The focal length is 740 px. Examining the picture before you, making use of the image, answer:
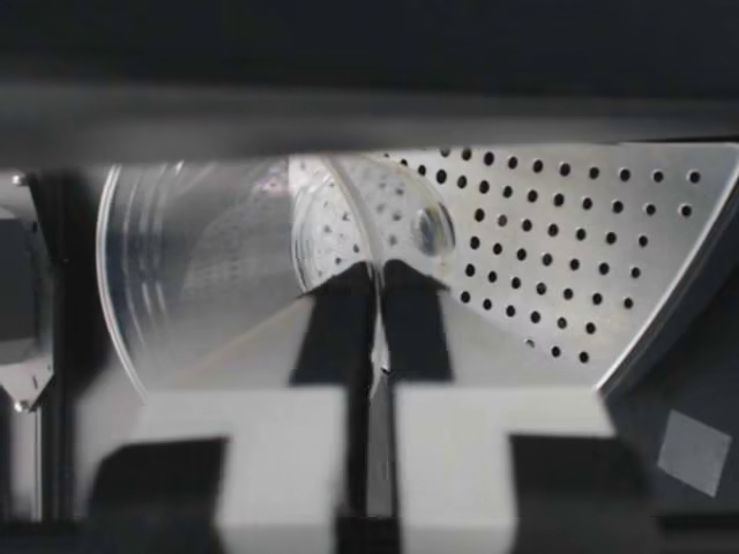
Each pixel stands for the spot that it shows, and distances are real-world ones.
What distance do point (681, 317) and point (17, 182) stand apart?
20.52 inches

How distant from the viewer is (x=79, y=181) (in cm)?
55.7

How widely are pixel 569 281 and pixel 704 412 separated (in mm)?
57

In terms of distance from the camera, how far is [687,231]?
0.182 metres

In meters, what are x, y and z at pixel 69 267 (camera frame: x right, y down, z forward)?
(-0.236, -0.016, 0.585)

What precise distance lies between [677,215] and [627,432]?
0.081 meters

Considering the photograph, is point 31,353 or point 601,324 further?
point 31,353

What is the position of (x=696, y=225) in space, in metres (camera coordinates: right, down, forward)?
(0.081, -0.015, 0.181)

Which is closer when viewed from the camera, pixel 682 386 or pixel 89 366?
pixel 682 386

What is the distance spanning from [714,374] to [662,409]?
0.020 m

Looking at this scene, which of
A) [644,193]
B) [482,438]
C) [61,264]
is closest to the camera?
[482,438]

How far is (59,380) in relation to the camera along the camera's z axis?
61.2 centimetres

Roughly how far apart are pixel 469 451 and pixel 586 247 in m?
0.152

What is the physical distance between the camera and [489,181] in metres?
0.226

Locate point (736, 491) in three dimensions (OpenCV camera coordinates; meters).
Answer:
(0.106, 0.058, 0.210)

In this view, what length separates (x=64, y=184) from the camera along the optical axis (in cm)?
57.6

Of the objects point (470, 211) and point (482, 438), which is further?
point (470, 211)

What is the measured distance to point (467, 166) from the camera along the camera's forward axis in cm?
23.1

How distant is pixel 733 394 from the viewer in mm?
208

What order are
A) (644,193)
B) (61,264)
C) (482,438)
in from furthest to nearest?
(61,264) → (644,193) → (482,438)

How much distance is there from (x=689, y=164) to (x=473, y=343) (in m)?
0.122

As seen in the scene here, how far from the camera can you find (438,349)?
0.271 ft

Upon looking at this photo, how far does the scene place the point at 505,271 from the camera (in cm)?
22.5
